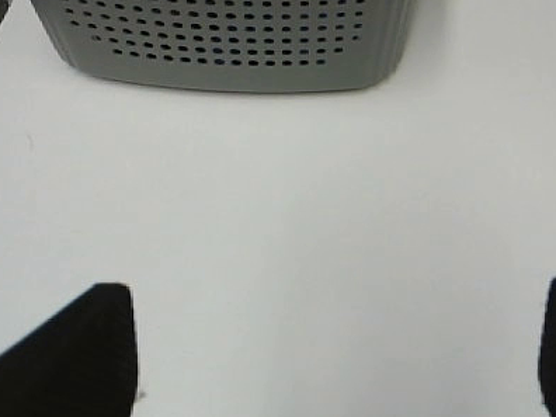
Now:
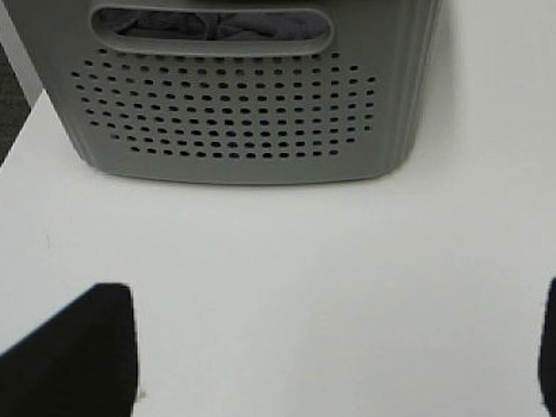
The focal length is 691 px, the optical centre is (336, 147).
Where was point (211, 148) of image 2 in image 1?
[195, 53]
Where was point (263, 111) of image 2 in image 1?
[249, 17]
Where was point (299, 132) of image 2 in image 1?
[286, 40]
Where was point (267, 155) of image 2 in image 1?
[253, 62]
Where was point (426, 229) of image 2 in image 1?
[410, 141]
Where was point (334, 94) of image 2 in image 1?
[323, 2]
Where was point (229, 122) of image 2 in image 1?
[214, 27]
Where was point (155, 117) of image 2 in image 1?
[137, 19]
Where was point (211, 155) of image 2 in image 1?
[195, 60]
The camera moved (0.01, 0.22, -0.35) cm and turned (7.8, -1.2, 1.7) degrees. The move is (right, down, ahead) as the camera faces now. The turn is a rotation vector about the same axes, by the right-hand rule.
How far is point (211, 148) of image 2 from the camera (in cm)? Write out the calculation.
Same point in image 1: (195, 53)
Lens distortion: small
With the camera's turn undone = (195, 53) rotated by (-7.8, 1.2, -1.7) degrees = (210, 152)
Shift in y = 152 - 148 = 4 px, too small to triangulate
Depth: about 42.1 cm
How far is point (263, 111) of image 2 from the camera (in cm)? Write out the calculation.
Same point in image 1: (249, 17)
Lens distortion: small
With the camera's turn undone = (249, 17) rotated by (-7.8, 1.2, -1.7) degrees = (263, 115)
Shift in y = 115 - 111 = 4 px, too small to triangulate
Depth: about 39.9 cm
